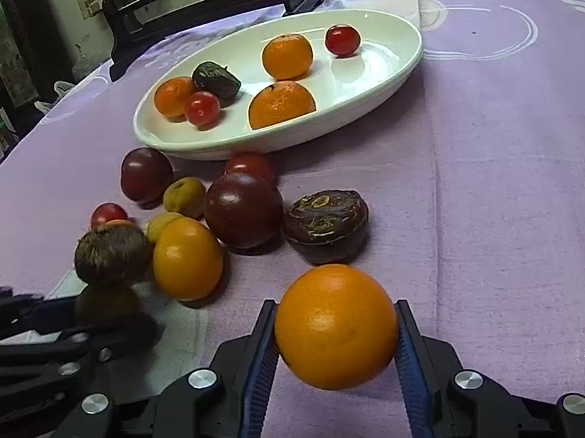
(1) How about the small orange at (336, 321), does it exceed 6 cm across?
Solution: No
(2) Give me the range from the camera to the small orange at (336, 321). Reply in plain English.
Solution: Roughly 9.4 cm.
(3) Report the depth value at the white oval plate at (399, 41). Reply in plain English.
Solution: I'd estimate 29.5 cm.
